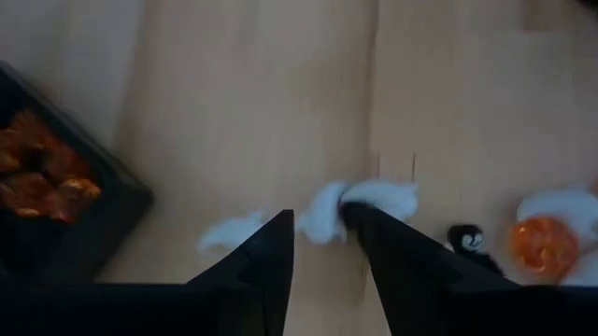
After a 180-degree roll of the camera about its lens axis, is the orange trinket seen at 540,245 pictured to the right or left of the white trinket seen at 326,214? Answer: left
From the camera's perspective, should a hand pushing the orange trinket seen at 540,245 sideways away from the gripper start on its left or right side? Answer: left
